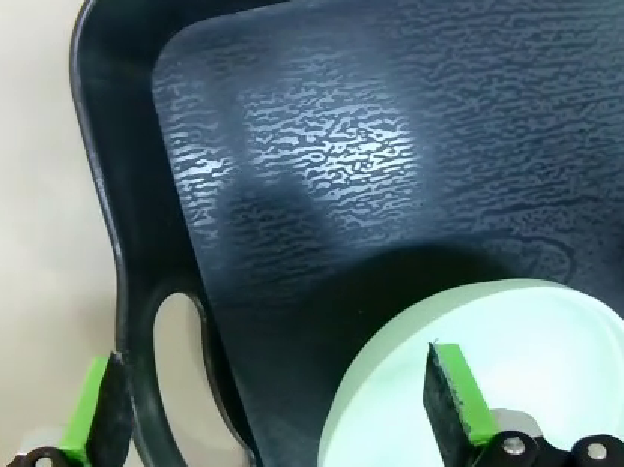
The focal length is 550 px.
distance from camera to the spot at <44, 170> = 16.8 centimeters
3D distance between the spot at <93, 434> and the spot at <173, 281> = 6.9 centimeters
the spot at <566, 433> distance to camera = 18.0 centimeters
